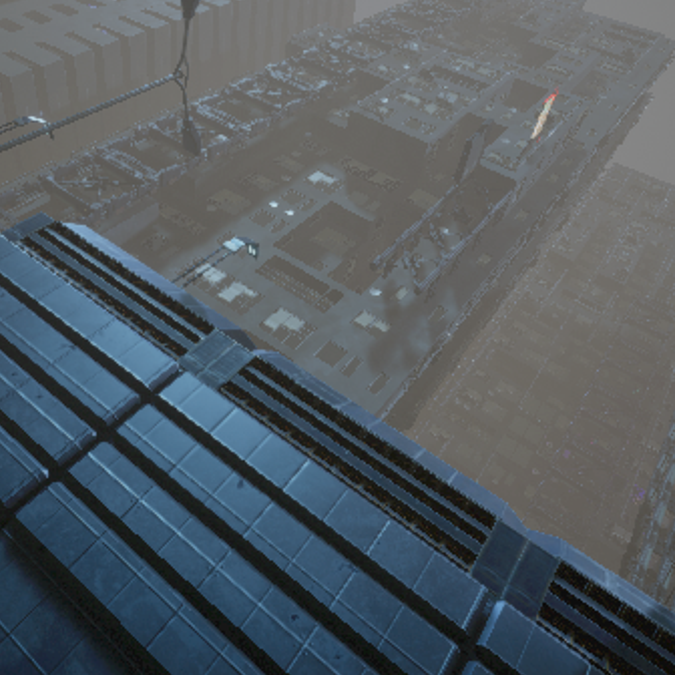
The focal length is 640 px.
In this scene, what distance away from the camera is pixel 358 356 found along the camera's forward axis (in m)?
31.5

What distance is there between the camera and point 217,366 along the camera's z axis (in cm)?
1209

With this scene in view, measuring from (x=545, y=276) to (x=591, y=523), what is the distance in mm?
31961

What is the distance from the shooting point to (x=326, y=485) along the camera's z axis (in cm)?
1039

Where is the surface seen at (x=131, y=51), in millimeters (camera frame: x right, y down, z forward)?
(-18423, -25650, 52963)

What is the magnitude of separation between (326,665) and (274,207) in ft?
106

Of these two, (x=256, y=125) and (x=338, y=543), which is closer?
(x=338, y=543)

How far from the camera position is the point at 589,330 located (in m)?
73.4

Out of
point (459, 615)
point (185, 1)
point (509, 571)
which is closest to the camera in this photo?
point (459, 615)

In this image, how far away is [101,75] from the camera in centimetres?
5217

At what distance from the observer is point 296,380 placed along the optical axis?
12.3 metres

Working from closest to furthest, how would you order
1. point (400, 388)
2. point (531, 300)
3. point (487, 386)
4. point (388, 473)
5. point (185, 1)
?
point (388, 473) < point (185, 1) < point (400, 388) < point (487, 386) < point (531, 300)

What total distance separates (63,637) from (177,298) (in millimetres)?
6719

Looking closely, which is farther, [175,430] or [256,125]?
[256,125]

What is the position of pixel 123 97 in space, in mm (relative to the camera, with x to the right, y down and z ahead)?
(-8432, -9474, 23514)

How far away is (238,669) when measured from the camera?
8.50 metres

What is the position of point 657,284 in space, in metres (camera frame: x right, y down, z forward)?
(36.86, -6.89, 79.10)

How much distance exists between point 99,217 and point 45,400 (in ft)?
78.5

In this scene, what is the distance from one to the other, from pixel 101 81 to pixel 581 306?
56.4 m

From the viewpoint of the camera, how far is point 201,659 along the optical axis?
8.49 m

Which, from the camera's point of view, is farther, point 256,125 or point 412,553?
point 256,125

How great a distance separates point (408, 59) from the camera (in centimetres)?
4930

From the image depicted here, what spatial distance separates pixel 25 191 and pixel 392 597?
101 feet
